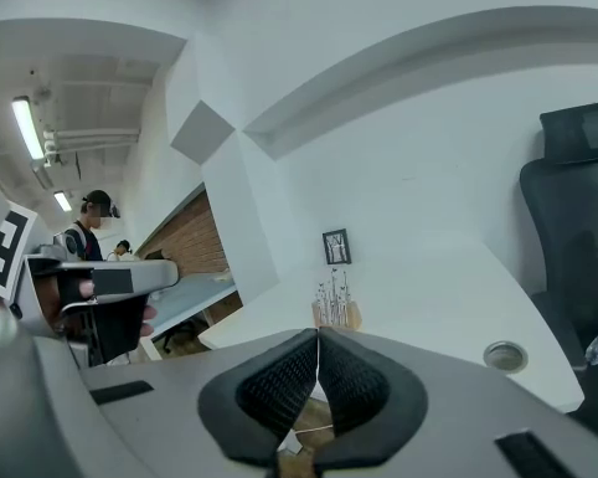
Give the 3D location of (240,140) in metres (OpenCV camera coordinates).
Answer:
(-0.270, -0.434, 0.776)

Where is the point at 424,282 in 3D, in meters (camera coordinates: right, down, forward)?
(0.332, 0.119, 0.429)

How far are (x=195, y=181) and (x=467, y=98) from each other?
1.503 m

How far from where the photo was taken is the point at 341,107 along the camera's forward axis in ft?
2.129

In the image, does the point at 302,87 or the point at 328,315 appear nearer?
the point at 328,315

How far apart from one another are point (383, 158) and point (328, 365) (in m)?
0.703

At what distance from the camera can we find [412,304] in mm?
367

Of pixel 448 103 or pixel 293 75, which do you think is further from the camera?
pixel 293 75

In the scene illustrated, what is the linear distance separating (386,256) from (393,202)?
217 millimetres

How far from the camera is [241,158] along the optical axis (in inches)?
30.95

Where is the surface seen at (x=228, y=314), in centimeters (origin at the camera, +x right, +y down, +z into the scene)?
(-67.7, 71.9, 170.5)

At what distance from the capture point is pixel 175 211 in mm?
1657

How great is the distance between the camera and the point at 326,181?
30.65 inches

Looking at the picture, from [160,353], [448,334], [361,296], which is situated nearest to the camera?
[448,334]

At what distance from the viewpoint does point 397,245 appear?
666 millimetres

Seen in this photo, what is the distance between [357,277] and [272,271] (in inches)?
15.54

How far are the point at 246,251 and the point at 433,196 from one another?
847mm

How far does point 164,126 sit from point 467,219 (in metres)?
2.234

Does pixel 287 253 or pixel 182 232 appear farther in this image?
pixel 182 232

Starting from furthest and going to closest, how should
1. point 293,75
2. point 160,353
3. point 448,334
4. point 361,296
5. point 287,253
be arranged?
point 160,353, point 287,253, point 293,75, point 361,296, point 448,334

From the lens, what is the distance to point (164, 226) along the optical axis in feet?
7.255

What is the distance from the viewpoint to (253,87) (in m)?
0.681

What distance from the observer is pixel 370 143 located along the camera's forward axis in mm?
628
